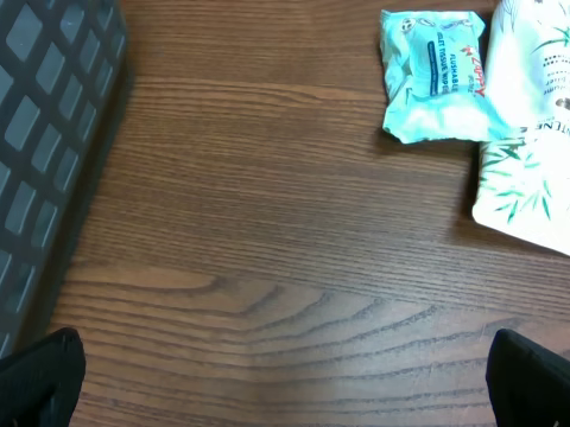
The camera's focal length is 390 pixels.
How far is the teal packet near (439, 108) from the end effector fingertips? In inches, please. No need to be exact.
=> approx. 8 inches
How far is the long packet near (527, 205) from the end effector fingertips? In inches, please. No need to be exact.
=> approx. 8 inches
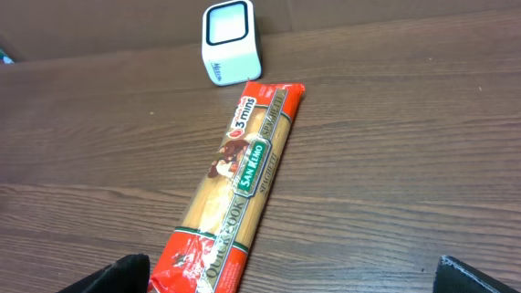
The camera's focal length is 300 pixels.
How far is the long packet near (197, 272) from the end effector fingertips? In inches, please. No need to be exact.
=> approx. 8 inches
